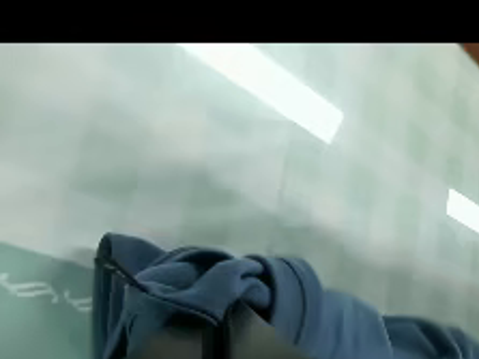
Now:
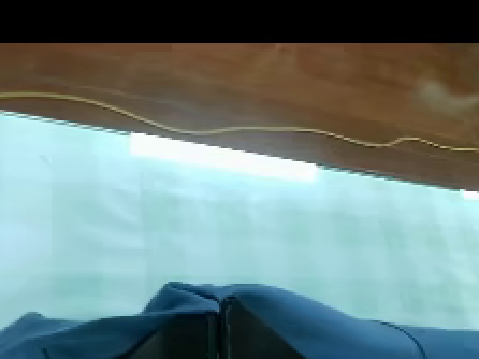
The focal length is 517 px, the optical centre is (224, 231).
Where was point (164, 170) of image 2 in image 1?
out of view
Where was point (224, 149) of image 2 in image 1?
out of view
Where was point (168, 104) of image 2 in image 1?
out of view
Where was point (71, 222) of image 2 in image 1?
out of view
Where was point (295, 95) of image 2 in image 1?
out of view
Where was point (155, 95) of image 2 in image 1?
out of view
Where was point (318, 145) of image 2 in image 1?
out of view
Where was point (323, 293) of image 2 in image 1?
[427, 137]
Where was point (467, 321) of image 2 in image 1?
out of view
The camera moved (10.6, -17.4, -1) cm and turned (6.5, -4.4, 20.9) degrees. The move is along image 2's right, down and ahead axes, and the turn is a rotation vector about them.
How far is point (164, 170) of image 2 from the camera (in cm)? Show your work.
In image 1: out of view, so can't triangulate
Depth by eye ~ 48.5 cm
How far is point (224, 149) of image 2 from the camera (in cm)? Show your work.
In image 1: out of view, so can't triangulate
Depth by eye ~ 53.3 cm
